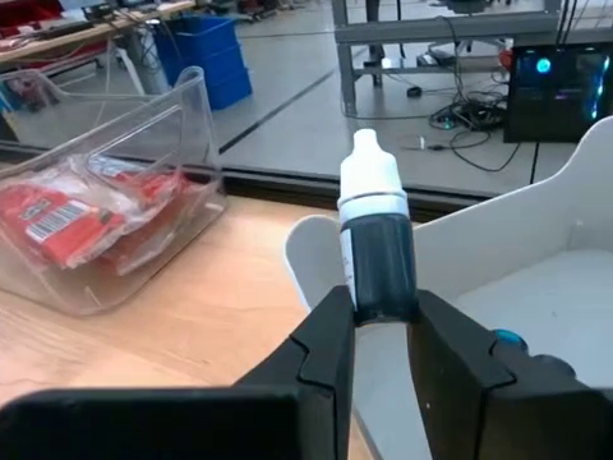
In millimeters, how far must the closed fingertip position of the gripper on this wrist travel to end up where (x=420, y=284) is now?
108

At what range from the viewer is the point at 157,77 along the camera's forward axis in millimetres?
2991

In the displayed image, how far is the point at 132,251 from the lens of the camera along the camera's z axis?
0.278m

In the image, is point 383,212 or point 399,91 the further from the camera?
point 399,91

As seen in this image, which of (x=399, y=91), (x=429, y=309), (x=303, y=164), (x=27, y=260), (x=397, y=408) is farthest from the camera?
(x=399, y=91)

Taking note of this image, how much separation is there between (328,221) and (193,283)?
139 mm

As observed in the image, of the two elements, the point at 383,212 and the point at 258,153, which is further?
the point at 258,153

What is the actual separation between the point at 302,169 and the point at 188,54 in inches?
56.42

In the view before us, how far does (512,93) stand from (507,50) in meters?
0.247

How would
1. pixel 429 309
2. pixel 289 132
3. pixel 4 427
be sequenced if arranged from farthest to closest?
1. pixel 289 132
2. pixel 429 309
3. pixel 4 427

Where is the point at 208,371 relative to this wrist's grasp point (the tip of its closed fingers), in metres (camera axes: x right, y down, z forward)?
(-0.069, 0.054, 0.110)

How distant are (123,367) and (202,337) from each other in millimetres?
43

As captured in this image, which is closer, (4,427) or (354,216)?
(4,427)

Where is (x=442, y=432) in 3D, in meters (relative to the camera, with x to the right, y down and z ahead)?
(0.025, 0.038, 0.075)

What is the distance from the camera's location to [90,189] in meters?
0.315

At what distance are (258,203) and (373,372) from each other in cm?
18.6

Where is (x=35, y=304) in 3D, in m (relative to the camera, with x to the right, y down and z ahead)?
(-0.181, 0.050, 0.289)

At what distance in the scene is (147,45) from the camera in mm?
2901

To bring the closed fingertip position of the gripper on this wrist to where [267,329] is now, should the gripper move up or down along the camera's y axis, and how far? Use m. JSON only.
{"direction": "down", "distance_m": 0.037}

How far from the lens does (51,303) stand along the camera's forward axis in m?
0.282

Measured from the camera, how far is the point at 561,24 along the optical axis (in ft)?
6.497

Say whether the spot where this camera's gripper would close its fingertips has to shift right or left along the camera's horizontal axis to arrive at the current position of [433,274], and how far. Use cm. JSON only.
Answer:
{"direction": "right", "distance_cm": 4.6}

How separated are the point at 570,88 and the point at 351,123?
1.215 meters

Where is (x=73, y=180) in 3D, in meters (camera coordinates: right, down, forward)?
(-0.179, -0.038, 0.332)

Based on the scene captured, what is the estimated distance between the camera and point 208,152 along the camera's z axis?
32.5cm

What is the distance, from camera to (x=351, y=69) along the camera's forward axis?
2643 millimetres

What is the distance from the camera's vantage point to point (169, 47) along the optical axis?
3018 mm
